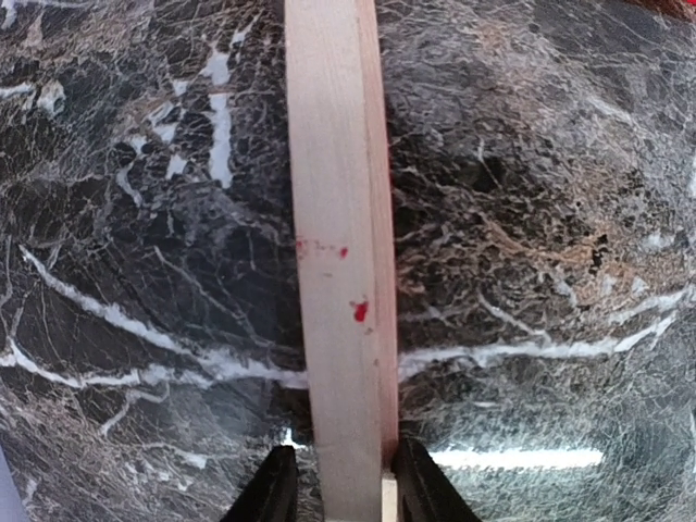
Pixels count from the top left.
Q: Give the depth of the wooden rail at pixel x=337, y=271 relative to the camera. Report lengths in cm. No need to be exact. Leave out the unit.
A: 7
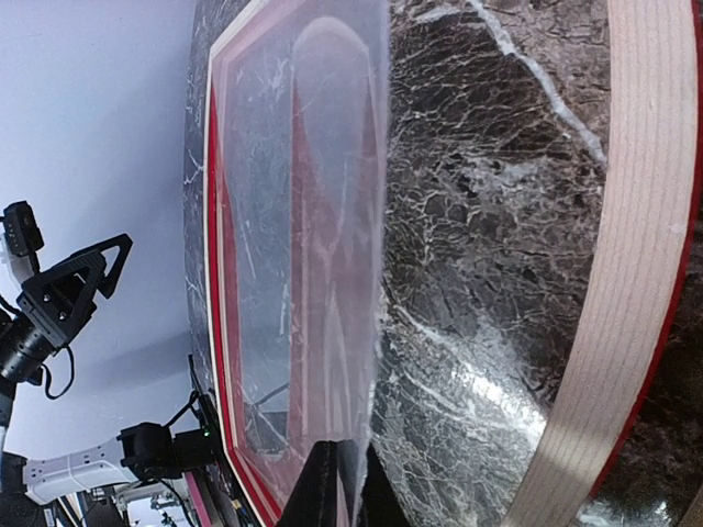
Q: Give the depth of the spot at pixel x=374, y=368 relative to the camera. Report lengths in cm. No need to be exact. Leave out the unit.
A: 15
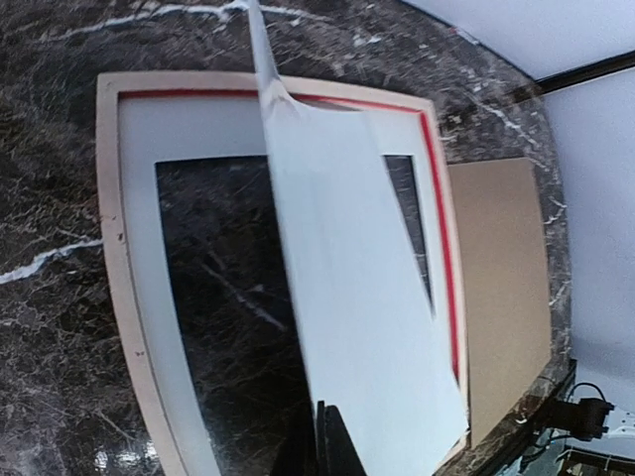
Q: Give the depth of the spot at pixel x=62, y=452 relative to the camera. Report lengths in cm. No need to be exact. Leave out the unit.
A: 17
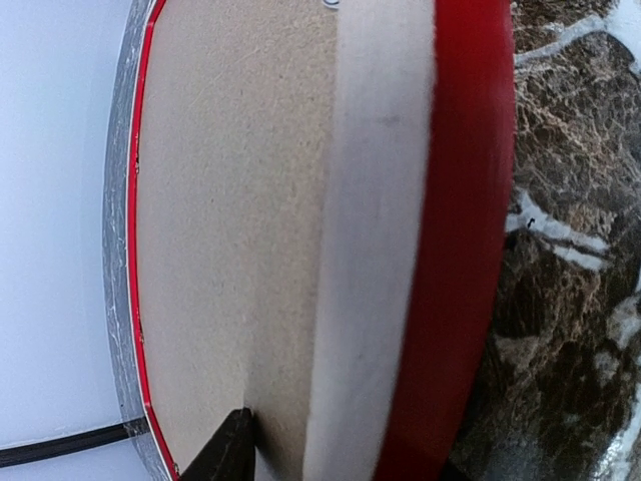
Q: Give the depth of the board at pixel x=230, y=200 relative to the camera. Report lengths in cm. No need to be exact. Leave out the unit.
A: 12
